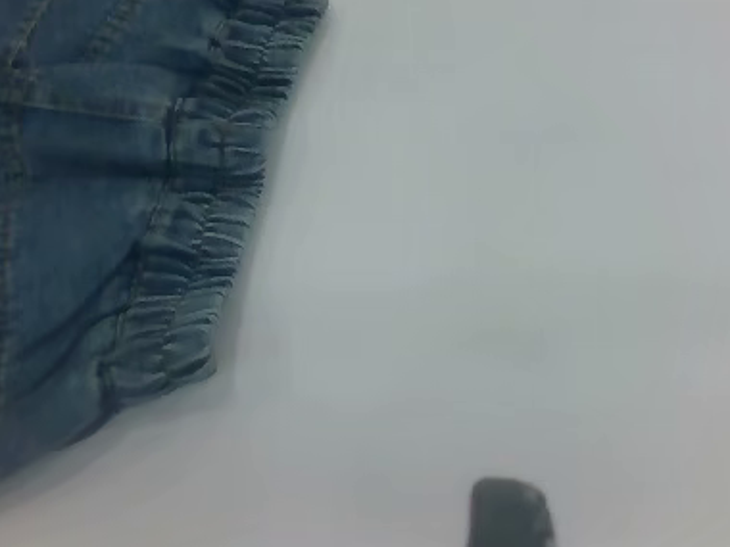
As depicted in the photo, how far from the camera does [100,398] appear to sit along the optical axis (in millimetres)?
451

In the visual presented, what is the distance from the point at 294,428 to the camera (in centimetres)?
44.6

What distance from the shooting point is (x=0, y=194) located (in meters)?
0.504

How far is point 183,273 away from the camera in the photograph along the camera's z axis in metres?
0.479

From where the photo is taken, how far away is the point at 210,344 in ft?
1.515

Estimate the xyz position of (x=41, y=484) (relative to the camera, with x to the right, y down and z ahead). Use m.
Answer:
(-0.121, 0.079, 0.443)

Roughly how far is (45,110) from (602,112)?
0.244 meters

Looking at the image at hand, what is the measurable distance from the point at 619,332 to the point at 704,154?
0.314 ft

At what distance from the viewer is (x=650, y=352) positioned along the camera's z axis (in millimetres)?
451

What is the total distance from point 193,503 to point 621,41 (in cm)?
28.2

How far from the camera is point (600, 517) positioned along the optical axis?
41.9 cm

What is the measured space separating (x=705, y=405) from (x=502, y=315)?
0.276ft

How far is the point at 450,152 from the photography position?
0.509m

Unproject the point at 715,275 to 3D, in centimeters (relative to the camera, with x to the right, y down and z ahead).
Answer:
(14.0, 0.1, 46.6)

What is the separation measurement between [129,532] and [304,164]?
0.174 meters

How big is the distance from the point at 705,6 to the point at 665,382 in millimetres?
197

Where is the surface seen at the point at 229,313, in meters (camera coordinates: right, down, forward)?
(-0.055, 0.016, 0.475)

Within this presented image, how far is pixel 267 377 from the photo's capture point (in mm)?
459
